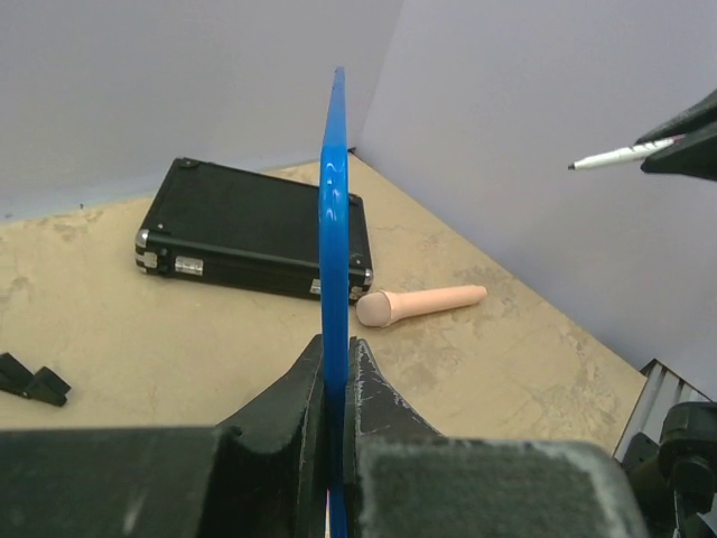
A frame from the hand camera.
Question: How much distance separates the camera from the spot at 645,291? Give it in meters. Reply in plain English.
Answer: 0.701 m.

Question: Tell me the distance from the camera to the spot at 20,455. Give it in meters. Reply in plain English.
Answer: 0.037 m, roughly.

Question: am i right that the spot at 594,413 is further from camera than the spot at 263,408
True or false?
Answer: true

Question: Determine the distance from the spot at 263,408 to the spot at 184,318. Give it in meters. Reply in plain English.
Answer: Best guess: 0.473 m.

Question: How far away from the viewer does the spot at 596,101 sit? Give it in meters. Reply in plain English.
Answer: It's 0.667 m away.

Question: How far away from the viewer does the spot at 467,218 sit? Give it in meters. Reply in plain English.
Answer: Looks like 0.878 m.

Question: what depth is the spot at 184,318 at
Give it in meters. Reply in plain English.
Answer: About 0.512 m.

